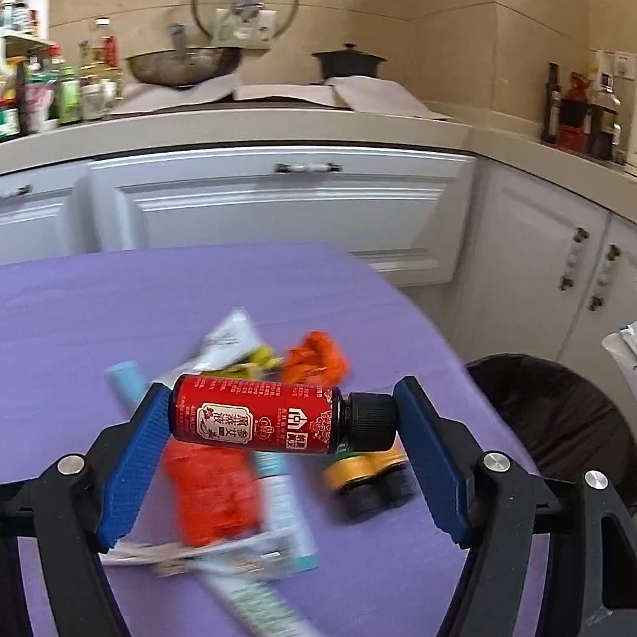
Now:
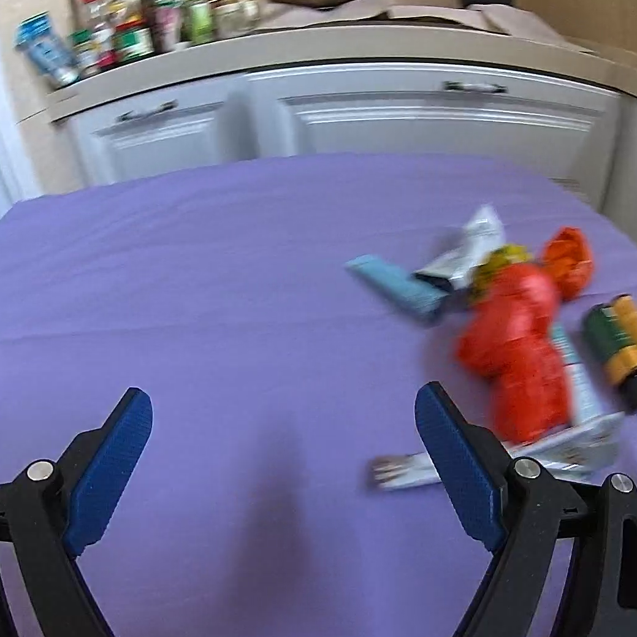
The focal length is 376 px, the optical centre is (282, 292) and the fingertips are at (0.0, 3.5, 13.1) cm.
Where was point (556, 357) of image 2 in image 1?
[245, 471]
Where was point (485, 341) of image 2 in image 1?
[169, 455]
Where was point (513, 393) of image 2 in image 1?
[186, 503]
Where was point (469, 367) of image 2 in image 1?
[167, 474]
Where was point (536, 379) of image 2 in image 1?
[206, 493]
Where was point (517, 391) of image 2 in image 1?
[189, 502]
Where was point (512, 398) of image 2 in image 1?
[186, 507]
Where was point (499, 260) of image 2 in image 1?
[234, 368]
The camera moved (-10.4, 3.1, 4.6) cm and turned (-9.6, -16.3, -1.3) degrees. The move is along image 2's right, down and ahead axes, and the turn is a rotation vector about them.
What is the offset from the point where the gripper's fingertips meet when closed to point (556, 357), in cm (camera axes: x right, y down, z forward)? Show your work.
Match in image 1: (245, 471)
Lens distortion: too large to triangulate
Estimated depth ~ 14.3 cm
Right of the camera ~ 13.1 cm
Down from the camera ~ 3.1 cm
From the fingertips = (right, down, depth) - fingertips = (13.1, 3.1, 14.3) - (0.0, 3.5, 13.1) = (13.1, -0.4, 1.2) cm
Between the fingers? no
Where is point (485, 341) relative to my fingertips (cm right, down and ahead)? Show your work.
Match in image 1: (169, 455)
Lens distortion: too large to triangulate
Estimated depth ~ 15.9 cm
Right of the camera ~ 9.6 cm
Down from the camera ~ 2.3 cm
From the fingertips = (right, down, depth) - fingertips = (9.6, 2.3, 15.9) - (0.0, 3.5, 13.1) = (9.6, -1.2, 2.8) cm
Between the fingers? no
